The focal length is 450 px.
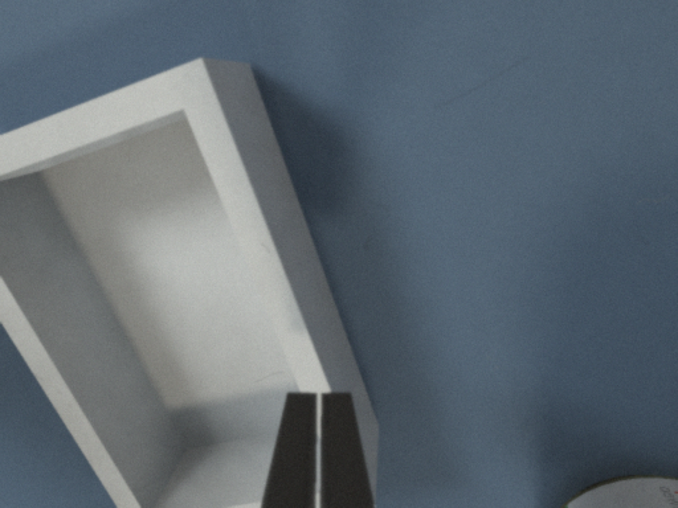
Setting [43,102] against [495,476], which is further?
[495,476]

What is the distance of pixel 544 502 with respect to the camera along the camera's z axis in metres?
0.136

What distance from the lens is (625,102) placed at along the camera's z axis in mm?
96

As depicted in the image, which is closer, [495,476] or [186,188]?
[186,188]

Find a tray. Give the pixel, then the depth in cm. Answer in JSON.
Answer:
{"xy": [170, 287], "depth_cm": 12.0}

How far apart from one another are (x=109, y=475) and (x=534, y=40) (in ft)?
0.464

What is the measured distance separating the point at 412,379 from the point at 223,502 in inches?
2.30

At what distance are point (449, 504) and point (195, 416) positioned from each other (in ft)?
0.271

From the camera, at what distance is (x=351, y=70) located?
0.326ft

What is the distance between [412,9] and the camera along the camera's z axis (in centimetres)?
9.4

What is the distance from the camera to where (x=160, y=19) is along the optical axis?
100 mm

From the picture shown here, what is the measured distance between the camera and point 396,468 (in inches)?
5.43

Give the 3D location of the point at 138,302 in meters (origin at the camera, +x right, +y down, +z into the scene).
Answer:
(-0.054, 0.013, 0.123)

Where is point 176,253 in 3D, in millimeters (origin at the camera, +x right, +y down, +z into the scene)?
(-42, 0, 117)

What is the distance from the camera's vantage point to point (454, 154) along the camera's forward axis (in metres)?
0.103

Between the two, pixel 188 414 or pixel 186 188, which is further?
pixel 188 414

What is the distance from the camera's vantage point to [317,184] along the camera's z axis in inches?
4.30

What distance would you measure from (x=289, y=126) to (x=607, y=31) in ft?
0.225
